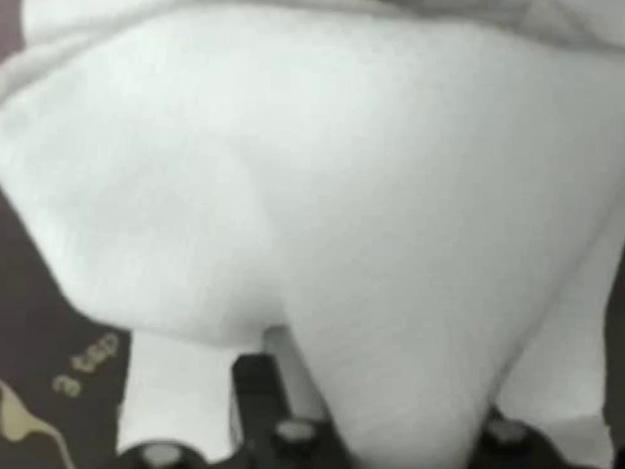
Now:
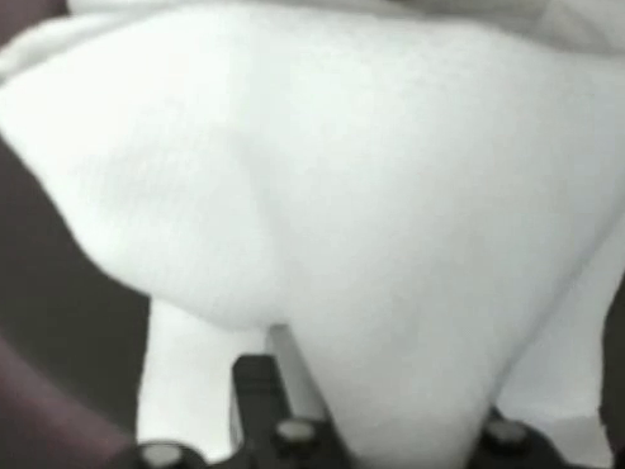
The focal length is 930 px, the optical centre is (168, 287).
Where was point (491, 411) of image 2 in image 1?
on the gripper
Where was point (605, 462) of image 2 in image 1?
on the gripper
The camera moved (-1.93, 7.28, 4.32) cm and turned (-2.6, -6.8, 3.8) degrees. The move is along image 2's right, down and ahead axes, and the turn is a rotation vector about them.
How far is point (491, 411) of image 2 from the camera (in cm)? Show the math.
Same point in image 1: it moves with the camera, so can't triangulate
Depth ≈ 14.3 cm
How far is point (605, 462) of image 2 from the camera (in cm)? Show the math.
Same point in image 1: it moves with the camera, so can't triangulate
Depth ≈ 16.7 cm
